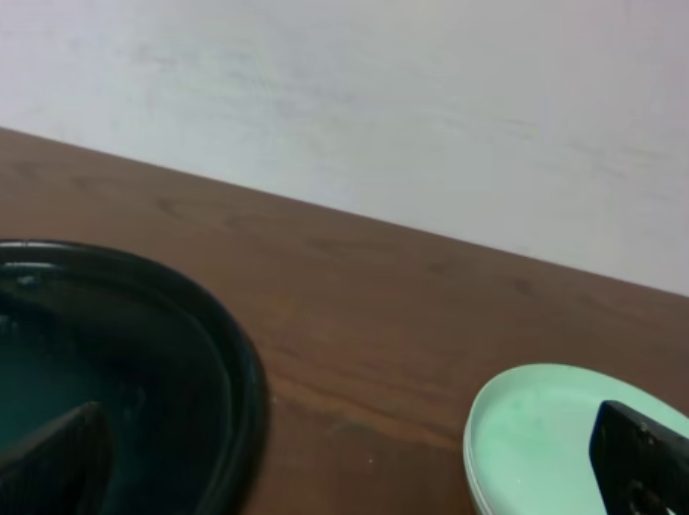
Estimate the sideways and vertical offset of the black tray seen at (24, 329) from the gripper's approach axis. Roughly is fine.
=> Shift 0.23 metres to the left and 0.11 metres down.
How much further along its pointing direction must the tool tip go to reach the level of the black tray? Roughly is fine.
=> Around 0.22 metres forward.
